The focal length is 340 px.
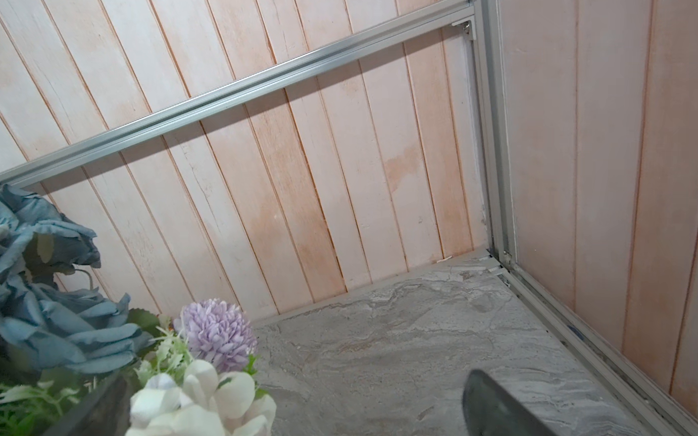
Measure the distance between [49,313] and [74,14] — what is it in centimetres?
47.4

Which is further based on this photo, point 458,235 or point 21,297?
point 458,235

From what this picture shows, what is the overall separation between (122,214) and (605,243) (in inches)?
26.90

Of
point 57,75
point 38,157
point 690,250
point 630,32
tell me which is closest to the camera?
point 630,32

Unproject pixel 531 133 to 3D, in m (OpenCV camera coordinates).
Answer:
(0.242, -0.110, 0.502)

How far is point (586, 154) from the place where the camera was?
0.43m

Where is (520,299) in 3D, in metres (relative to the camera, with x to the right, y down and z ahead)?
(0.240, 0.108, 0.544)

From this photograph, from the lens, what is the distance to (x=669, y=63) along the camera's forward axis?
1.046ft

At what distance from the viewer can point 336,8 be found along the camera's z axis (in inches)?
18.40

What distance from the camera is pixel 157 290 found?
586 mm

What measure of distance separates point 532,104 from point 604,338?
0.990 feet

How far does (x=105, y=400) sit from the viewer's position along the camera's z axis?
0.08 m

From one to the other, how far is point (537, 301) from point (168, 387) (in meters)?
0.53

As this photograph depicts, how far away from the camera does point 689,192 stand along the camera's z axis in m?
0.34

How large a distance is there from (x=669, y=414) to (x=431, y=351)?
0.759ft

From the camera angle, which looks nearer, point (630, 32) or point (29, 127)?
point (630, 32)

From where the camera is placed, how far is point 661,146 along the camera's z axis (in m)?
0.35

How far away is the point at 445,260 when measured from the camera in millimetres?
648

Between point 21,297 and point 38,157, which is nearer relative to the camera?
point 21,297

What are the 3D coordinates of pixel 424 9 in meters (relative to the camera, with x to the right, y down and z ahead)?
(0.094, -0.257, 0.449)

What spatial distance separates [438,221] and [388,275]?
0.13 m

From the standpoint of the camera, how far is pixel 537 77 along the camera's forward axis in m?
0.46

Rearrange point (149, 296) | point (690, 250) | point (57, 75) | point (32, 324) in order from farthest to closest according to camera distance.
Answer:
point (149, 296) → point (57, 75) → point (690, 250) → point (32, 324)
